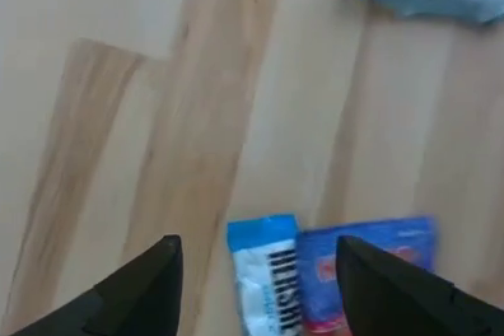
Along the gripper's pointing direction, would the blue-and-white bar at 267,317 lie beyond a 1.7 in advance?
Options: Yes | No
Yes
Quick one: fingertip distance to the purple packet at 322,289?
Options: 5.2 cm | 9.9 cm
9.9 cm
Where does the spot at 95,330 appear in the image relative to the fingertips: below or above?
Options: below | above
below
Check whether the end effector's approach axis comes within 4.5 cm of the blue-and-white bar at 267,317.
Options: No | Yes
No
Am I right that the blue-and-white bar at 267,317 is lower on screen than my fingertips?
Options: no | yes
yes
